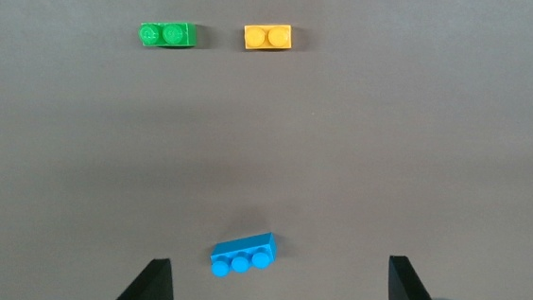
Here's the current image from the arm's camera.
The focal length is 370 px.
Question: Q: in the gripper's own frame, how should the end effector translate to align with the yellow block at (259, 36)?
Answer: 51 mm left, 150 mm up

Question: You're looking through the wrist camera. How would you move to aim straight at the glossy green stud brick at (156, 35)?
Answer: 188 mm left, 153 mm up

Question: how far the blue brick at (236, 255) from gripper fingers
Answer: 425 mm

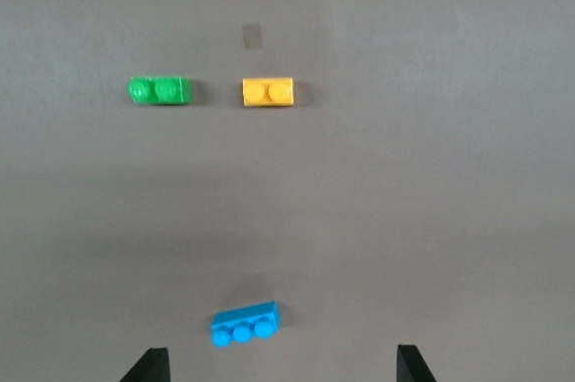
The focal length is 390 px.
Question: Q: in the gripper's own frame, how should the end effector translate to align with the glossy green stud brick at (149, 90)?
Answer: 187 mm left, 179 mm up

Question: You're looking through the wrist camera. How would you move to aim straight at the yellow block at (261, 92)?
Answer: 49 mm left, 175 mm up

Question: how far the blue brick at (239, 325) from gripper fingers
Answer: 415 mm

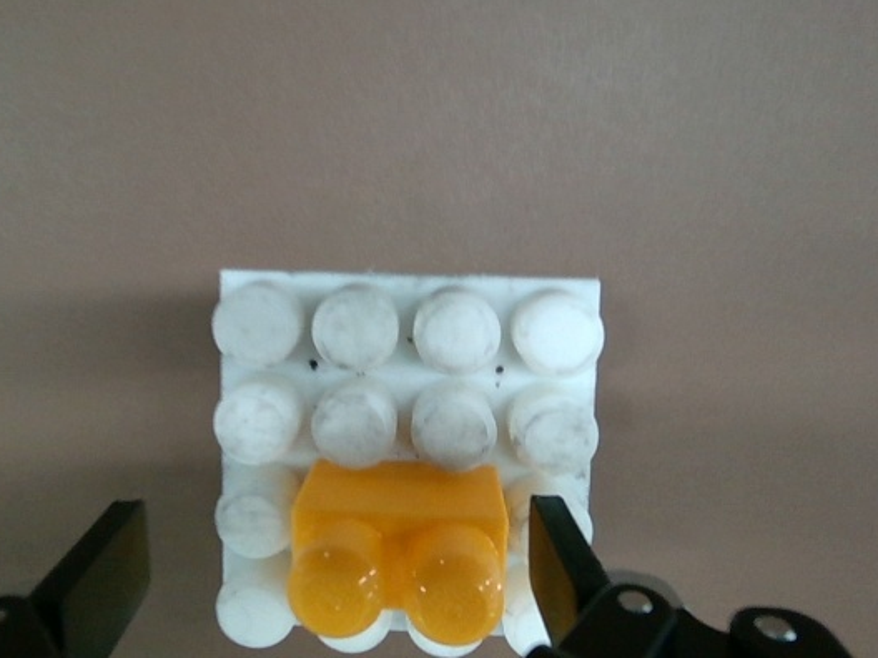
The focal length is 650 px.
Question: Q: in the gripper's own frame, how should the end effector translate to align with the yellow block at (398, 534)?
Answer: 15 mm right, 13 mm down

